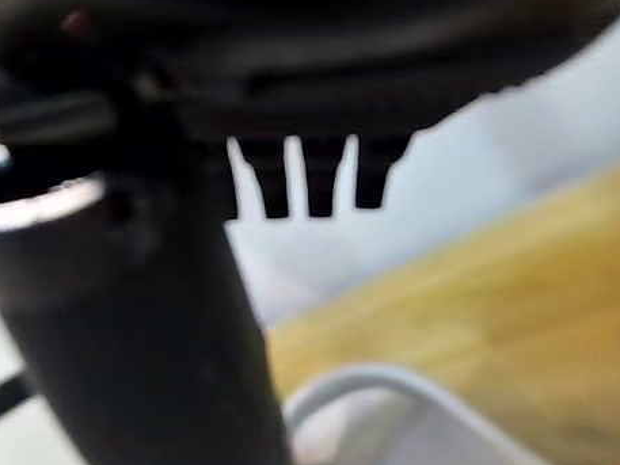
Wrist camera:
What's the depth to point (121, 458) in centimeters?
7.0 centimetres

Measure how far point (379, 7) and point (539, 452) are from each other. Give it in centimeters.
23.3 centimetres

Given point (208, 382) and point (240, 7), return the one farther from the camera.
Point (208, 382)

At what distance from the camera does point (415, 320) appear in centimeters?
30.8 centimetres

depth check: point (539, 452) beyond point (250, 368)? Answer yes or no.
Yes

